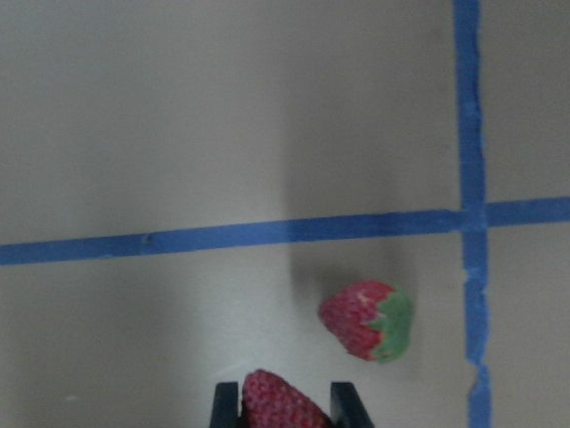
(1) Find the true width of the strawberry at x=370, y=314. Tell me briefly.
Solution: About 3.1 centimetres, judging by the image.
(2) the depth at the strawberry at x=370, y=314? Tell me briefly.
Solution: Somewhere near 17.3 centimetres.
